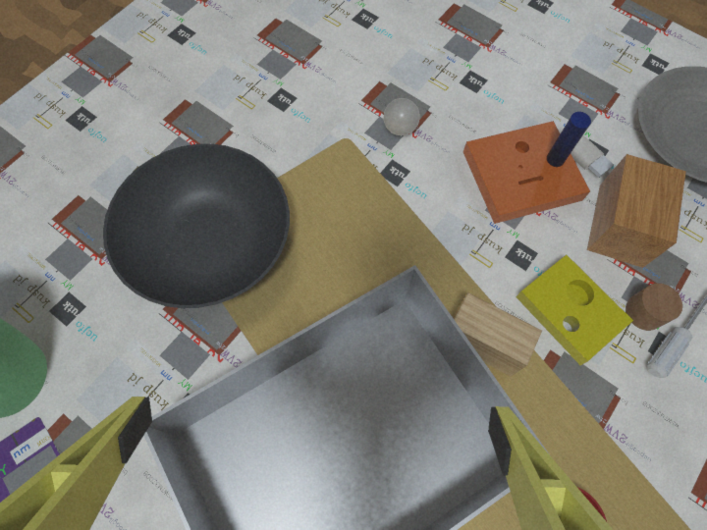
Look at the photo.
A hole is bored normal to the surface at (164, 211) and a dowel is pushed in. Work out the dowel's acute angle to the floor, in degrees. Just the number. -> 54
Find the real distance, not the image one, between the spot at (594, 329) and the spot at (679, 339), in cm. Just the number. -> 7.9
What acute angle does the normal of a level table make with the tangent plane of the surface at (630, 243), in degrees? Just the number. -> 0
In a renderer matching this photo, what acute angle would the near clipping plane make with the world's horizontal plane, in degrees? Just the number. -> 23
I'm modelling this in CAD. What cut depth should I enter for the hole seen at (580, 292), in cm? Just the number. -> 1.4
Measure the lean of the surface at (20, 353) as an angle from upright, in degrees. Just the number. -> 4
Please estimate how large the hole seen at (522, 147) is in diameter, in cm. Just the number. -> 1.5
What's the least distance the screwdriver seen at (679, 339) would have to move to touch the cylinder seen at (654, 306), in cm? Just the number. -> 0.8
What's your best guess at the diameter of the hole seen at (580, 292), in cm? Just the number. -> 2.7
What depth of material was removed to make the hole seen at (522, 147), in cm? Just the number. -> 1.4
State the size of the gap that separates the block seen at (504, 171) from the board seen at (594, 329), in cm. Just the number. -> 5.8
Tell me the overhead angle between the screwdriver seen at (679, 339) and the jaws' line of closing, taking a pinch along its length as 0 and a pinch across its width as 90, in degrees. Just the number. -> 49
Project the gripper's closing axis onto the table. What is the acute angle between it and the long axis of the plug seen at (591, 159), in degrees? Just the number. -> 51
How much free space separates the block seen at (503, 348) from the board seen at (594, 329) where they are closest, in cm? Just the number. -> 2.8
